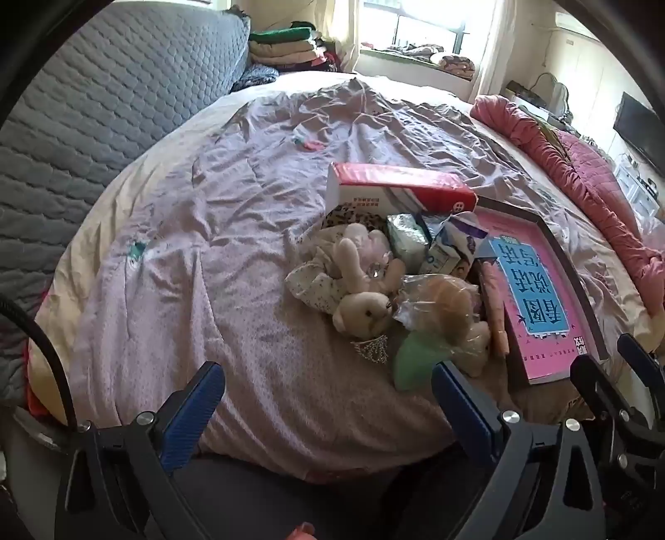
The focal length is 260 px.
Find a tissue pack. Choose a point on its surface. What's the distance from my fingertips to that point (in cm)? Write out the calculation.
Where the fingertips would meet: pixel (329, 357), depth ≈ 13.1 cm
Tissue pack: pixel (405, 239), depth ≈ 21.9 cm
Ahead = object depth - fingertip depth = 21.9 - 13.1 = 8.8 cm
Right of the fingertips ≈ 6.8 cm
Down from the fingertips ≈ -8.1 cm
Distance = sqrt(ahead^2 + right^2 + down^2) = sqrt(8.8^2 + 6.8^2 + (-8.1)^2) = 13.8 cm
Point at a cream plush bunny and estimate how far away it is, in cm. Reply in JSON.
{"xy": [363, 310], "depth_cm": 19.7}
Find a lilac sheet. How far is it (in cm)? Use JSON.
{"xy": [207, 249], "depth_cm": 27.4}
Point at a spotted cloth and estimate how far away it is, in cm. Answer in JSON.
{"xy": [315, 285], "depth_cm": 22.5}
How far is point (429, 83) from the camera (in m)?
2.05
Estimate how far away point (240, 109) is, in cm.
53.2
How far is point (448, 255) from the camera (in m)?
0.20
